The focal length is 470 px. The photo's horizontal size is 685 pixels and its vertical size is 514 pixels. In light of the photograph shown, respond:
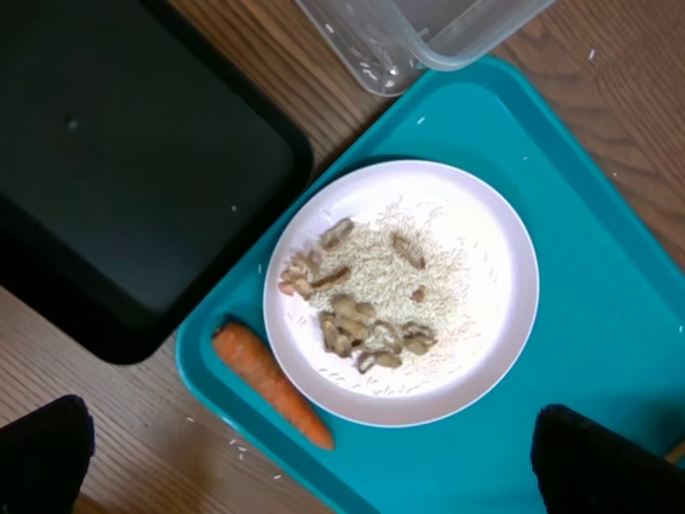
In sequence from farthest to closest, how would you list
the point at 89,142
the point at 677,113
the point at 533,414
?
the point at 533,414 > the point at 677,113 > the point at 89,142

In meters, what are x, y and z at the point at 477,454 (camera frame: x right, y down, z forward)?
(0.106, 0.156, 0.371)

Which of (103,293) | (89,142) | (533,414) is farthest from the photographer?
(533,414)

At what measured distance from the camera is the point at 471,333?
0.340 metres

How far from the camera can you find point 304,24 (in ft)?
0.944

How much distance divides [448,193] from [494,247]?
52 mm

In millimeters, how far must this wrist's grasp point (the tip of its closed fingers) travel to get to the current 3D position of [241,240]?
228

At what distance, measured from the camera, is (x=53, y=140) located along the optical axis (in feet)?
0.920

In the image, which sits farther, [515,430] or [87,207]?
[515,430]

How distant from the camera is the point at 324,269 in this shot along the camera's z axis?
0.311 m

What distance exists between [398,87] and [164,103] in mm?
149

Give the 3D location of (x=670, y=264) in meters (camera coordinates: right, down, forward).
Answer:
(0.232, 0.006, 0.342)

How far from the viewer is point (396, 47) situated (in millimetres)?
292

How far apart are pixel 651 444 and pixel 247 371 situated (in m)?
0.334

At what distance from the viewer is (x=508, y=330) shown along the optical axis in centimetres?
33.7

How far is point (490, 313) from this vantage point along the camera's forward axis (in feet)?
1.112

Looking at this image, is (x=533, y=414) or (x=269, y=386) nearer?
(x=269, y=386)

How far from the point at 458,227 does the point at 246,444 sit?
223 millimetres

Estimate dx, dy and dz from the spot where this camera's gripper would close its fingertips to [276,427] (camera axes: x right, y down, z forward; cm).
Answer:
(-4.3, 9.3, 24.8)

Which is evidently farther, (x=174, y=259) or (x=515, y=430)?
(x=515, y=430)

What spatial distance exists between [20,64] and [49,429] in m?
0.282

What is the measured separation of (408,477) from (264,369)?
157mm

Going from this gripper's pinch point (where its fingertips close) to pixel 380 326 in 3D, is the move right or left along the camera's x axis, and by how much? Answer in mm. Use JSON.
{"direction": "right", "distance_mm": 31}

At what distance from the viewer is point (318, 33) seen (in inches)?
11.41

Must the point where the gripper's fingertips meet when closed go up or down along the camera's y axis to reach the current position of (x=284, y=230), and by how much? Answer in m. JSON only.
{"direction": "up", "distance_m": 0.051}

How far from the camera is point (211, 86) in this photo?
0.286m

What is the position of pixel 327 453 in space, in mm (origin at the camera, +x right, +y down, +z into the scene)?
(-12, 151, 354)
